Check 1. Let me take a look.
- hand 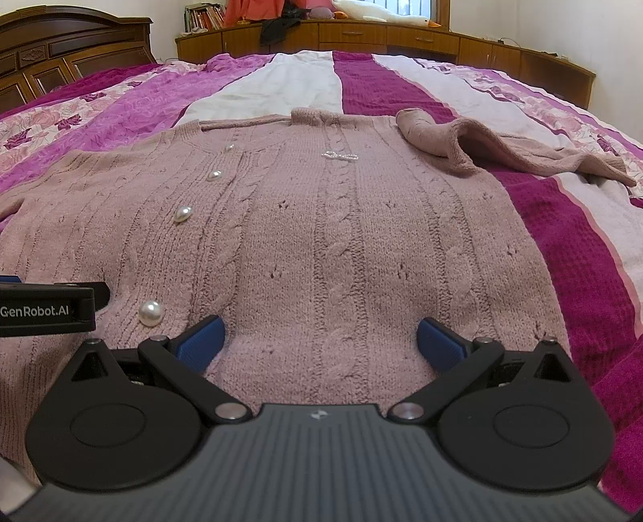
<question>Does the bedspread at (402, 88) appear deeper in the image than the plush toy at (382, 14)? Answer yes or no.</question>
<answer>no</answer>
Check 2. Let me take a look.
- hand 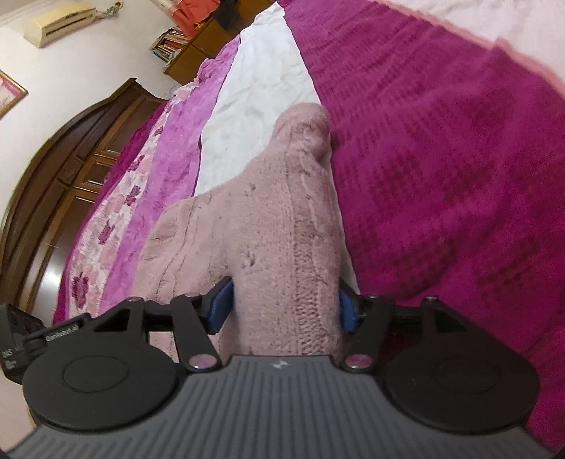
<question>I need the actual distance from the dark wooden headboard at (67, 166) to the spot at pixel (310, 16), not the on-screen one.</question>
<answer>Best guess: 139.7 cm.</answer>
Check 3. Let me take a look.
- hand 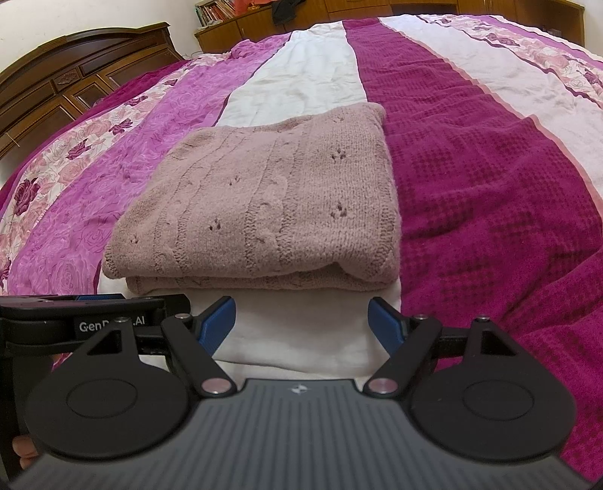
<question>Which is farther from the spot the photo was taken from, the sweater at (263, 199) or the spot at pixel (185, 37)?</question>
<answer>The spot at pixel (185, 37) is farther.</answer>
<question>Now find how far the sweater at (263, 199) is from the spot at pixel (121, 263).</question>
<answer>I get 12.6 cm.</answer>
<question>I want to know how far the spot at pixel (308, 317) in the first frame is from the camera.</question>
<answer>The camera is 13.2 cm from the spot at pixel (308, 317) in the first frame.</answer>
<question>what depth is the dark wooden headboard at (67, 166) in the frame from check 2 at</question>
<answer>About 108.2 cm from the camera.</answer>
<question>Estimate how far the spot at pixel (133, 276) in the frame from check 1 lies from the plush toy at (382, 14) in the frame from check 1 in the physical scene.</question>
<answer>~268.1 cm</answer>
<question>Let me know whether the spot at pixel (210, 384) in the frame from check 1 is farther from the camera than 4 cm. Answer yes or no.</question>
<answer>yes</answer>
